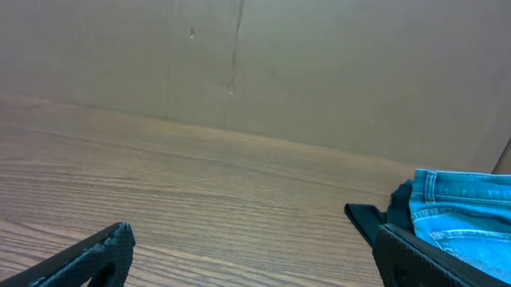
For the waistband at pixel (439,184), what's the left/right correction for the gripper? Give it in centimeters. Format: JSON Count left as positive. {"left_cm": -27.2}
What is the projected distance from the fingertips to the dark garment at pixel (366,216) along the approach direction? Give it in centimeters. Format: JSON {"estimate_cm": 24.5}
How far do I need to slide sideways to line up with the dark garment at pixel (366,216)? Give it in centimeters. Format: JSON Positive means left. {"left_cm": -17.3}
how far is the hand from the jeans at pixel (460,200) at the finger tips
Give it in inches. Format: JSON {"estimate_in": 16.3}
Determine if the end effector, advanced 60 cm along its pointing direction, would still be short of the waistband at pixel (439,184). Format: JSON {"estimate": false}
